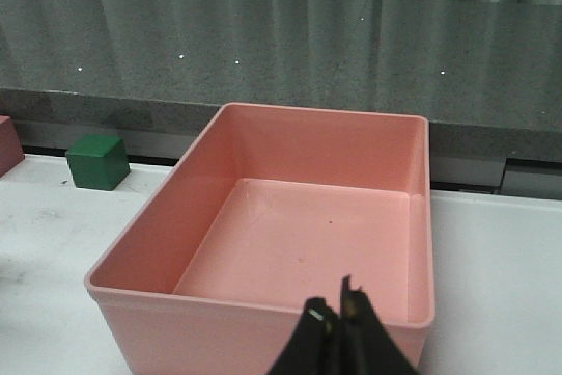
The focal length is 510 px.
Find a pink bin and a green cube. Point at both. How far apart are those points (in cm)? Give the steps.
Pink bin: at (286, 201), depth ≈ 60.4 cm
Green cube: at (97, 160), depth ≈ 60.2 cm
Difference across the image ≈ 22.6 cm
Depth difference = 60.4 − 60.2 = 0.2 cm
Straight-line distance = √(difference across the image² + depth difference²) = √(22.6² + 0.2²) = 22.6 cm
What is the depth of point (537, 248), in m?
0.545
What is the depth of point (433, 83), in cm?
69.3
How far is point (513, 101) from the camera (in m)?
0.646
